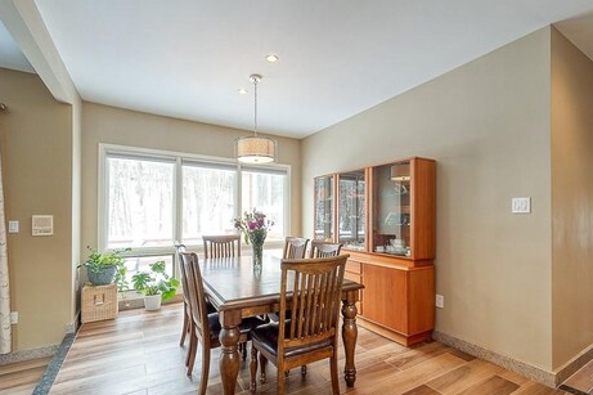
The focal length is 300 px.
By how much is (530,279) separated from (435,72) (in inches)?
81.9

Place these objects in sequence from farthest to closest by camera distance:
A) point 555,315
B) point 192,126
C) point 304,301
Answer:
1. point 192,126
2. point 555,315
3. point 304,301

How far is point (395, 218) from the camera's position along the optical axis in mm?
3340

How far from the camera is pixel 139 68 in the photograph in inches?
118

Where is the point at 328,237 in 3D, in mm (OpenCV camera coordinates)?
(468, 591, 4374)

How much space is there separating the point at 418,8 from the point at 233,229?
383cm

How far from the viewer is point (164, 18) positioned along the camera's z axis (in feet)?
7.27

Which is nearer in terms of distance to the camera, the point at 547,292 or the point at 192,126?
the point at 547,292

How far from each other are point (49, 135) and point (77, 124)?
58 centimetres

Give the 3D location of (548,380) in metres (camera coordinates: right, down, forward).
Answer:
(1.87, 1.36, 2.19)

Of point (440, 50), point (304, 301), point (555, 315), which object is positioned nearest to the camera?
point (304, 301)

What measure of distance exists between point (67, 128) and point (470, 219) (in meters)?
4.04

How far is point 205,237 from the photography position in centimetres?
354

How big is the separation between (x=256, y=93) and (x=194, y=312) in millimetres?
2467

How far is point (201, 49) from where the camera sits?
2.62 metres

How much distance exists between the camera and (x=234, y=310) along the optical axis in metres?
1.81

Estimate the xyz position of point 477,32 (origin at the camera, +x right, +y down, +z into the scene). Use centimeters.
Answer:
(143, -129, 238)

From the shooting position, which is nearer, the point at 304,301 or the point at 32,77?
the point at 304,301

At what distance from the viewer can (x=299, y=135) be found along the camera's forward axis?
17.8ft

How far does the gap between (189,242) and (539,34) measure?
456 centimetres

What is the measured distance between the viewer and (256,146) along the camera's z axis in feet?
9.35

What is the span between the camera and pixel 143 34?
241cm

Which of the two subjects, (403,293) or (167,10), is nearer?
(167,10)
